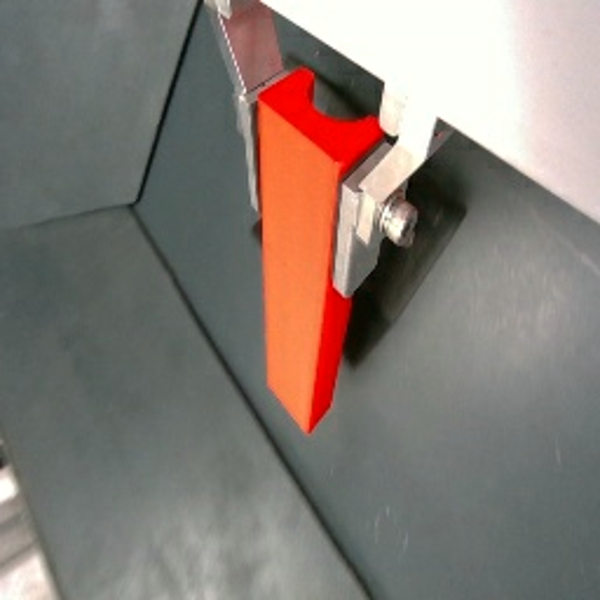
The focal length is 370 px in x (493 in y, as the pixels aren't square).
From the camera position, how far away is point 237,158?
347 mm

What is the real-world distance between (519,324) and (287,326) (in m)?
0.154

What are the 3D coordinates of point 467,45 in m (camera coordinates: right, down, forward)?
(0.031, -0.033, 0.063)

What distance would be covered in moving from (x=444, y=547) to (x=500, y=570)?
37mm

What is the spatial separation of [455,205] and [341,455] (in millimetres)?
181

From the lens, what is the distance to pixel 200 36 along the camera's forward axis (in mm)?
357

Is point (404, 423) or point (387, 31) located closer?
point (387, 31)

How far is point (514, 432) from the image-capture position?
0.239 meters

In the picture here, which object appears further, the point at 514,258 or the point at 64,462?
the point at 64,462

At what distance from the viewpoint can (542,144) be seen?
6.1 cm

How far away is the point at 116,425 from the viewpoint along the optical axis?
0.359 meters

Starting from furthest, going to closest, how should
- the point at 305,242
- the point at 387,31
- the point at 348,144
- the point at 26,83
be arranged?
the point at 26,83 > the point at 305,242 > the point at 348,144 > the point at 387,31

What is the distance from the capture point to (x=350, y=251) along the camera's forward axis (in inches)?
4.81

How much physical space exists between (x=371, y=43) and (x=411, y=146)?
2.7 cm

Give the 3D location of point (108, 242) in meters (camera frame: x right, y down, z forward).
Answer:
(-0.216, -0.051, 0.428)

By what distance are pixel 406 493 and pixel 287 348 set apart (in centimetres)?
15.8

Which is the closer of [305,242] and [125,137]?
[305,242]

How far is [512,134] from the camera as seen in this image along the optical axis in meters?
0.064

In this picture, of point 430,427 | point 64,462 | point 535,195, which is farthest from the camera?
point 64,462

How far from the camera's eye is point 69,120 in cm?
38.9

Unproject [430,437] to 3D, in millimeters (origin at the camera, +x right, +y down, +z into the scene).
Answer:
(102, 76, 270)

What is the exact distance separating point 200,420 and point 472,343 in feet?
0.813

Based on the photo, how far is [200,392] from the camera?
366mm
